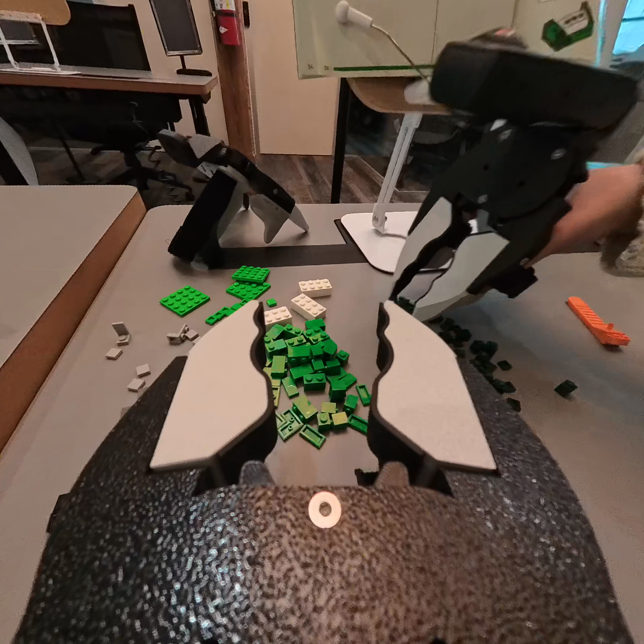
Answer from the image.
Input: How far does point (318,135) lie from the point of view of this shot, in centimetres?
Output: 326.8
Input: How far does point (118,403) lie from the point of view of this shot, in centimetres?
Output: 18.1
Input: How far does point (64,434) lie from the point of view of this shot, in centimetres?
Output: 16.5
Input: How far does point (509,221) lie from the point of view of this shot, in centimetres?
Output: 17.8
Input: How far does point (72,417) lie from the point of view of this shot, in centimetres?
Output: 17.2
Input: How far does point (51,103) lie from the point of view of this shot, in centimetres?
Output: 113.4
